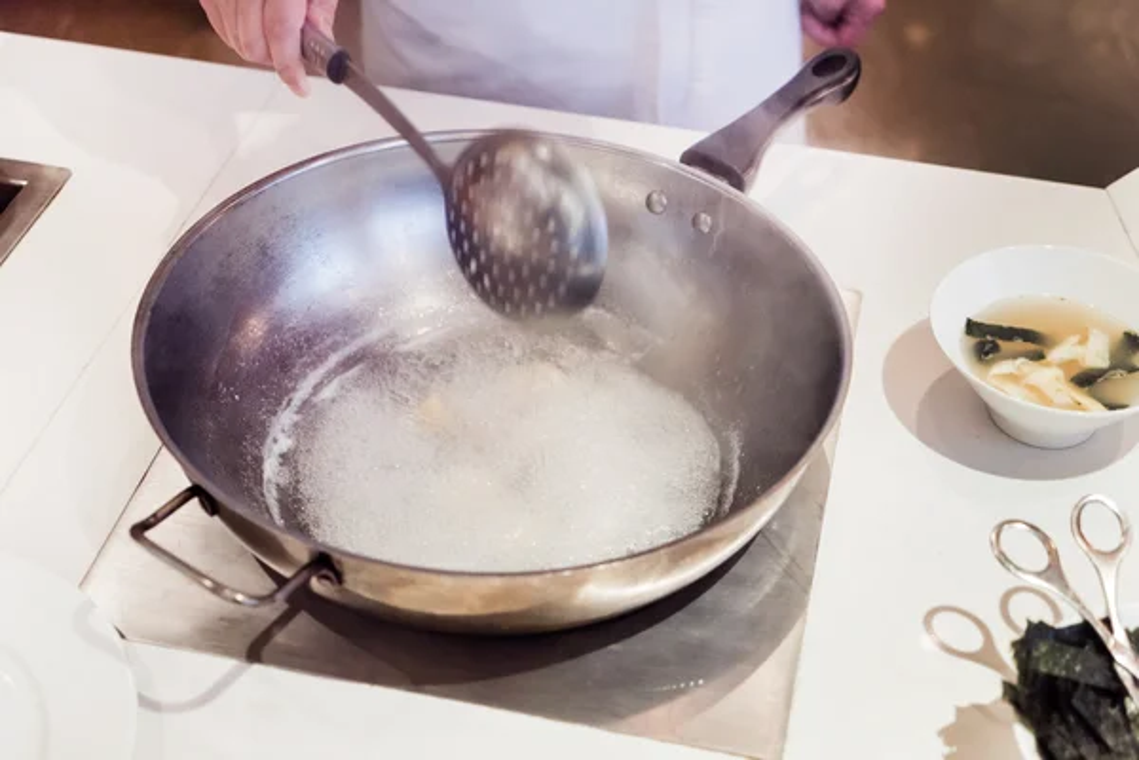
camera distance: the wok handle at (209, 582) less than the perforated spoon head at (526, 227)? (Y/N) Y
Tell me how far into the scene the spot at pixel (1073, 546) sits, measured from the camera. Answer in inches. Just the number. 33.2
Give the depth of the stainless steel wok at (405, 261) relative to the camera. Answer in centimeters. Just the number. 97.6
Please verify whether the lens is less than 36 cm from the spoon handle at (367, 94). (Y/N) N
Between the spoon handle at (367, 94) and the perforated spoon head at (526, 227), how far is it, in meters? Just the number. 0.109
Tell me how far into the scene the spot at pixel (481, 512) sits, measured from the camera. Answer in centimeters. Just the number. 83.7
